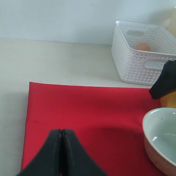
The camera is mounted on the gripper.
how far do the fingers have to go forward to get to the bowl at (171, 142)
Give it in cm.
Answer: 17.6
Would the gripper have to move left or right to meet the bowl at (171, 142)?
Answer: right
